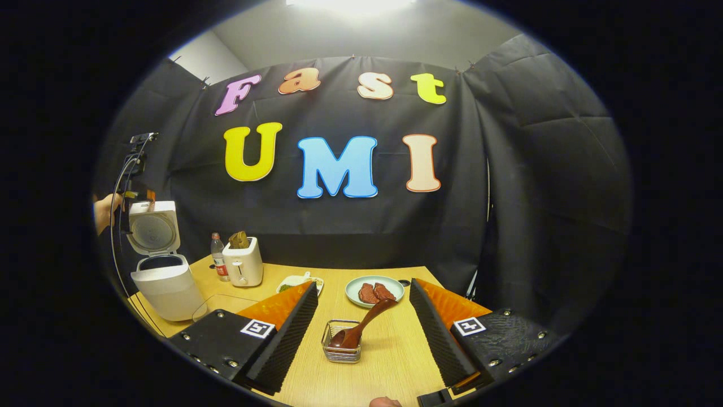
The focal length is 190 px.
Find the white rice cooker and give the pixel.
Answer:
(165,286)

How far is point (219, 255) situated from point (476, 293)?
3.886 ft

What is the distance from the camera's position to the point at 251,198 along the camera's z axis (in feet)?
2.379

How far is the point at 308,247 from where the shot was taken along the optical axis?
74.7 cm

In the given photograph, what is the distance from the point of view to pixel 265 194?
730mm

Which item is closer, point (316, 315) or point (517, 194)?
point (316, 315)

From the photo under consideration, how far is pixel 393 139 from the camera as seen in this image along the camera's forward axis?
742 mm

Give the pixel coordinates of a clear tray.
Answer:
(217, 304)

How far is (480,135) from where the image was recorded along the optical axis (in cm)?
72.1

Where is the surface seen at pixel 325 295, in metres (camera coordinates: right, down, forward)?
(-0.125, 0.336, 0.526)

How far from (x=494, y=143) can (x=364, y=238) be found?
0.800 metres

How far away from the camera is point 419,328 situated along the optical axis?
0.343m

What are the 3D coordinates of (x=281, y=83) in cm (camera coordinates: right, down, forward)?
(-44.5, -75.8, 69.4)

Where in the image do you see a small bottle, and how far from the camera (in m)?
(218, 264), 0.488 m

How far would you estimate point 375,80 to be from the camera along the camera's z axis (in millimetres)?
731

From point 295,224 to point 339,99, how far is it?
2.259ft

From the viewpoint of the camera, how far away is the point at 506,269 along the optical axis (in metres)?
0.527

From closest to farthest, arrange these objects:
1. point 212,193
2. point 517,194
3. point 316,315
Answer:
point 316,315 < point 517,194 < point 212,193

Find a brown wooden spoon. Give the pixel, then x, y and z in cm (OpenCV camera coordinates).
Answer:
(361, 325), at (-0.2, 24.2, 26.1)

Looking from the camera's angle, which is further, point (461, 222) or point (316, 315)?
point (461, 222)

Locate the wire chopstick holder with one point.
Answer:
(343, 356)

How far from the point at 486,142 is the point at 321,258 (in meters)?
1.009

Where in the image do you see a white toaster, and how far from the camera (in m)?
(243, 266), 0.499 m
